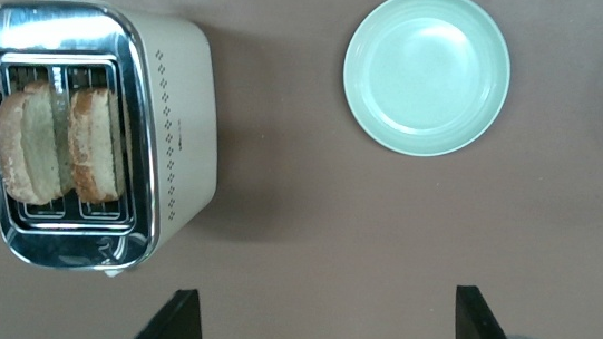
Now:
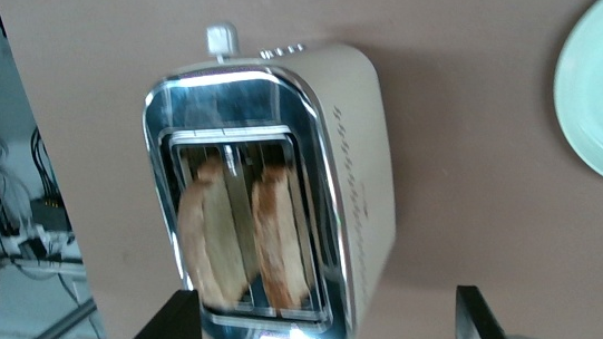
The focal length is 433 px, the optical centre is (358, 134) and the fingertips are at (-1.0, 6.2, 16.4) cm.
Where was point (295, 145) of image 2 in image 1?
[117, 70]
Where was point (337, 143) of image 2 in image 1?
[156, 77]
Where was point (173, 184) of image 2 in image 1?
out of view
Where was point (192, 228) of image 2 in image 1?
[9, 121]
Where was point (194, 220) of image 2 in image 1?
[13, 115]
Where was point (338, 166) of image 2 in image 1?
[154, 94]
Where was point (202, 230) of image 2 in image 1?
[19, 124]
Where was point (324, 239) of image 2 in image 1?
[137, 156]
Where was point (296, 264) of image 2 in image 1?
[107, 168]
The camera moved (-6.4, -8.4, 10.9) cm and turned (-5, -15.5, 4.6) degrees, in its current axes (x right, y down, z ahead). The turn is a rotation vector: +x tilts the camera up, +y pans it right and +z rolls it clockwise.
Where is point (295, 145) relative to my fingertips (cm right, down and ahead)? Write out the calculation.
In image 1: (117, 70)
Lens distortion: small
Without the rotation = (117, 70) rotated by (5, 15.5, -4.6) degrees = (246, 53)
Disparity in y = 53 - 145 = -92 px
Pixels from centre = 53 - 134 = -81 px
Depth = (focal length * move down - pixels from centre * move ahead) / disparity = (433 * (-8.4) - (-81) * 10.9) / (-92) = (-3637.2 - (-882.9)) / (-92) = -2754.3 / (-92) = 29.9 cm
Right of the camera = (x - centre x) * depth / focal length = (295 - 358) * 29.9 / 433 = -4.4 cm
Down from the camera = (y - centre y) * depth / focal length = (145 - 134) * 29.9 / 433 = 0.8 cm
Offset = (right, down, depth) - fingertips = (-4.4, 0.8, 29.9) - (-1.0, 6.2, 16.4) = (-3.4, -5.4, 13.5) cm
Between the fingers? no
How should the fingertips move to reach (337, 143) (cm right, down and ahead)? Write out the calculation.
In image 1: (156, 77)
Lens distortion: small
Without the rotation = (156, 77) rotated by (5, 15.5, -4.6) degrees = (279, 55)
Disparity in y = 55 - 143 = -88 px
Pixels from centre = 55 - 134 = -79 px
Depth = (focal length * move down - pixels from centre * move ahead) / disparity = (433 * (-8.4) - (-79) * 10.9) / (-88) = (-3637.2 - (-861.1)) / (-88) = -2776.1 / (-88) = 31.5 cm
Right of the camera = (x - centre x) * depth / focal length = (337 - 358) * 31.5 / 433 = -1.5 cm
Down from the camera = (y - centre y) * depth / focal length = (143 - 134) * 31.5 / 433 = 0.7 cm
Offset = (right, down, depth) - fingertips = (-1.5, 0.7, 31.5) - (-1.0, 6.2, 16.4) = (-0.5, -5.5, 15.1) cm
Between the fingers? no
